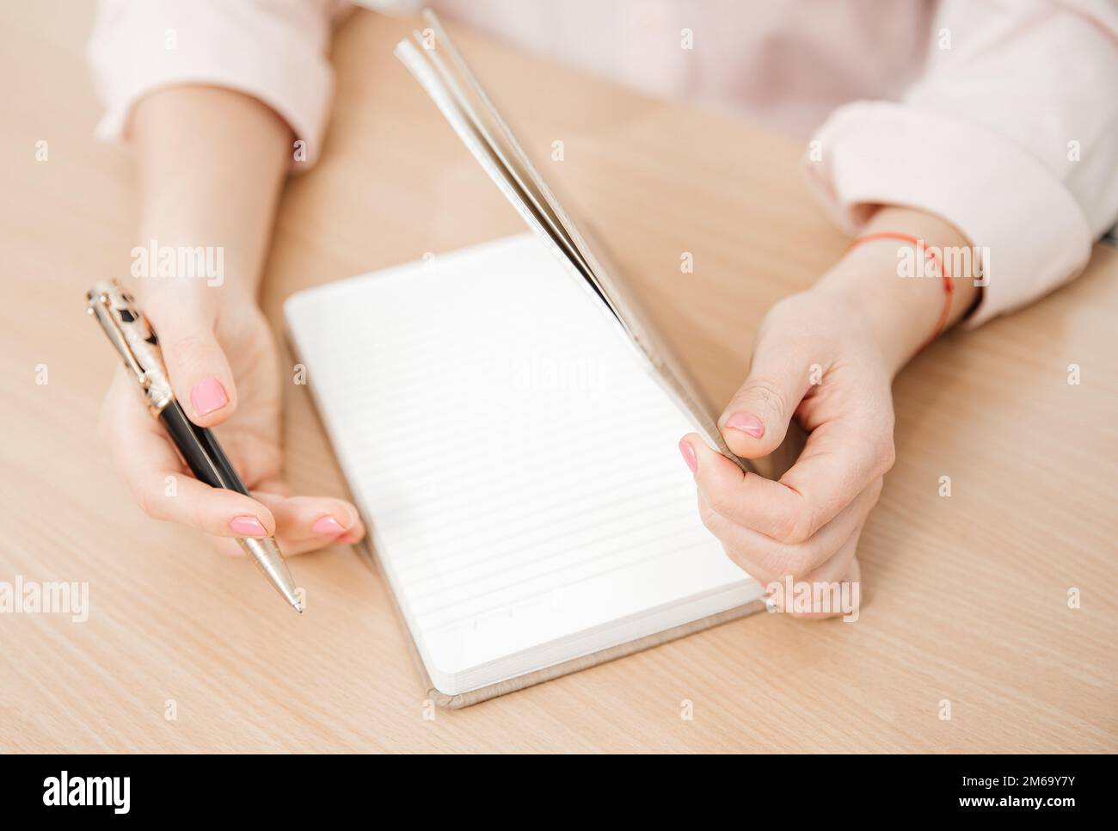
(1) Let me know the depth of the red string bracelet.
Solution: 539 mm
(2) Width across the notebook located at [514, 438], please.
Solution: 127 mm
(3) Say the depth of the pen clip.
Solution: 487 mm
(4) how long is the shirt cuff located at [956, 193] actually, not in the image
Solution: 121 mm
(5) How much length does the pen clip have?
Solution: 51 mm
(6) Seen from the camera, which is farther off, the ballpoint pen or the shirt cuff located at [956, 193]?
Solution: The shirt cuff
